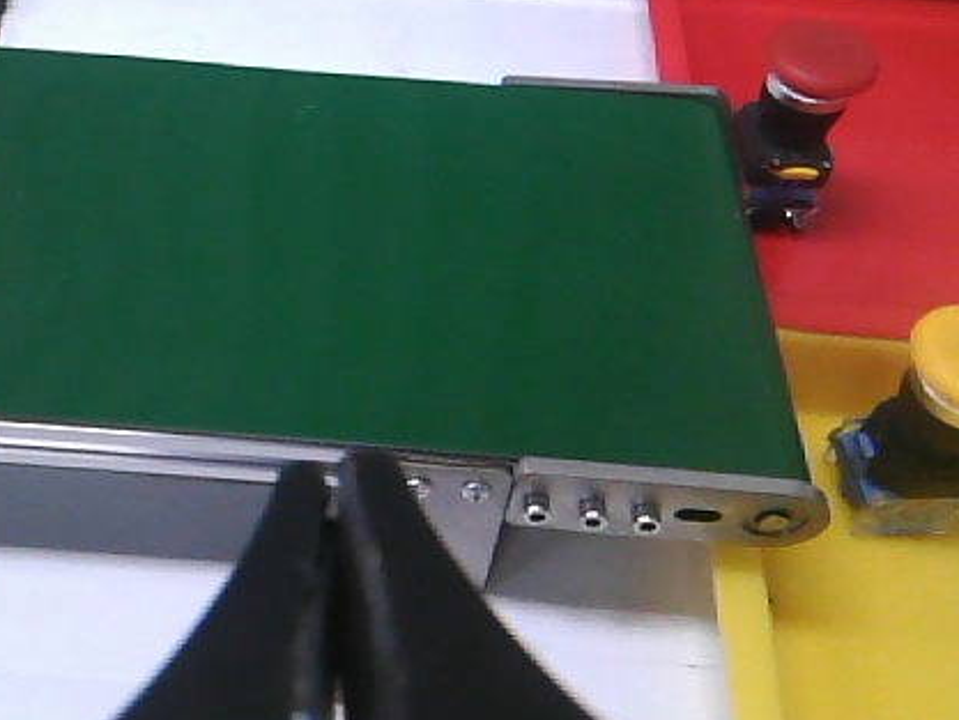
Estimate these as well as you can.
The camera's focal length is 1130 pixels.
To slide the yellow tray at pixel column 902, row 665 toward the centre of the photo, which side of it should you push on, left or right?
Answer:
right
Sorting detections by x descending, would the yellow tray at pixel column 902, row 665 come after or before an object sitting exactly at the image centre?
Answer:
before
